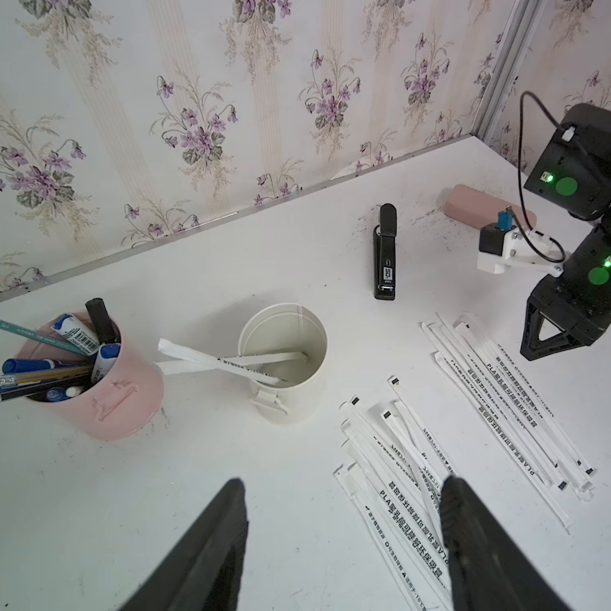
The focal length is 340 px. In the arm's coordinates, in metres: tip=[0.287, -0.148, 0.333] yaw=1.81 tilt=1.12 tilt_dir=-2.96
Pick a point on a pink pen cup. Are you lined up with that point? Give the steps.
Pink pen cup: at (112, 410)
Where the gripper would land if lowered vertically: (319, 555)
Error right in the picture ≈ -0.215 m
Error up in the picture ≈ 0.110 m
Picture right, in the arm's axes = (cos(yaw), sin(yaw)) = (cos(1.81), sin(1.81)) = (-0.237, 0.972)
Picture up, in the arm's axes = (-sin(yaw), cos(yaw)) = (-0.972, -0.237)
Move = error right · picture right + error up · picture up = -0.215 · (-0.237, 0.972) + 0.110 · (-0.972, -0.237) = (-0.056, -0.235) m
New position = tip + move = (0.287, -0.148) + (-0.056, -0.235) = (0.231, -0.383) m
Distance to move = √((-0.056)² + (-0.235)²) = 0.242 m
Lined up (within 0.02 m)? 0.242 ≥ 0.02, so no
